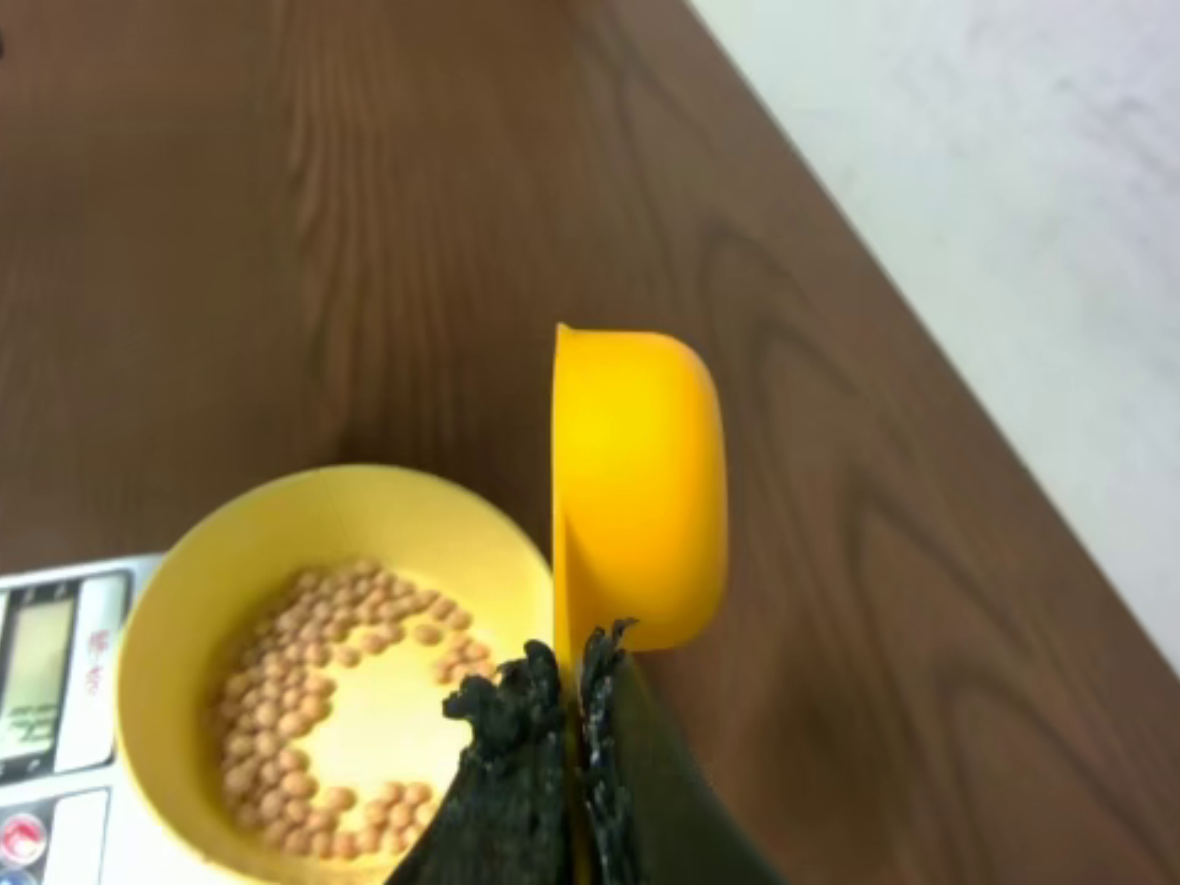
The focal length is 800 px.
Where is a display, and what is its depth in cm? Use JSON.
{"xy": [40, 642], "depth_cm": 26.6}
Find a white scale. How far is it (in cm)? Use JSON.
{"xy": [18, 802], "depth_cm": 23.7}
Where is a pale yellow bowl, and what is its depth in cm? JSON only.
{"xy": [335, 515], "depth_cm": 26.0}
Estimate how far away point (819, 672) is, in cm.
32.6
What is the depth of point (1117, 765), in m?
0.321
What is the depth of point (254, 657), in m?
0.248
